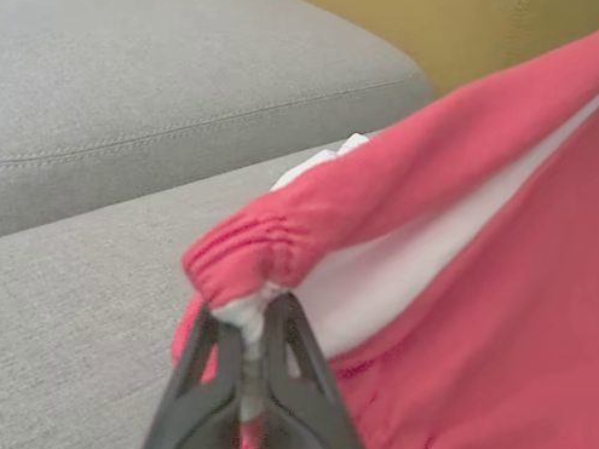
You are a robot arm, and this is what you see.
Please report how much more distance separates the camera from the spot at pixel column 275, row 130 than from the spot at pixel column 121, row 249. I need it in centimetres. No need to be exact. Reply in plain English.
About 27 centimetres further away.
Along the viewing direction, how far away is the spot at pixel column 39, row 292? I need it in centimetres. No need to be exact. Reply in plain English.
That's 26 centimetres.
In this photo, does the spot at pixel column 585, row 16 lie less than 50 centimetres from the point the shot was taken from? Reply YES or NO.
NO.
